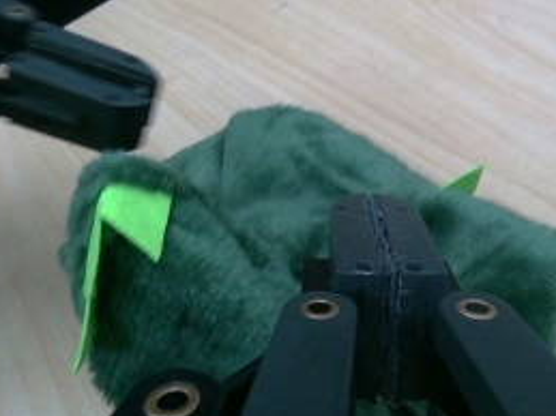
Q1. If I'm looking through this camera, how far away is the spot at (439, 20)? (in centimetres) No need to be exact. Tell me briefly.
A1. In camera coordinates, the spot at (439, 20) has a depth of 29cm.

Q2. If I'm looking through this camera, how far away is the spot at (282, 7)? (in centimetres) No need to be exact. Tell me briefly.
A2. In camera coordinates, the spot at (282, 7) has a depth of 35cm.

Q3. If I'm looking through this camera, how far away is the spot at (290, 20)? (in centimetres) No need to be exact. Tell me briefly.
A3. In camera coordinates, the spot at (290, 20) has a depth of 34cm.

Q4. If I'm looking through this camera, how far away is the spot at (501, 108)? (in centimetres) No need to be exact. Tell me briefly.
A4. In camera coordinates, the spot at (501, 108) has a depth of 23cm.

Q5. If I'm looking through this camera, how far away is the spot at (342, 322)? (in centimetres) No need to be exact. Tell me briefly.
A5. In camera coordinates, the spot at (342, 322) has a depth of 7cm.

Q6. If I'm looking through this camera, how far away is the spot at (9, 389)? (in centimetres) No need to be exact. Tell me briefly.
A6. In camera coordinates, the spot at (9, 389) has a depth of 22cm.

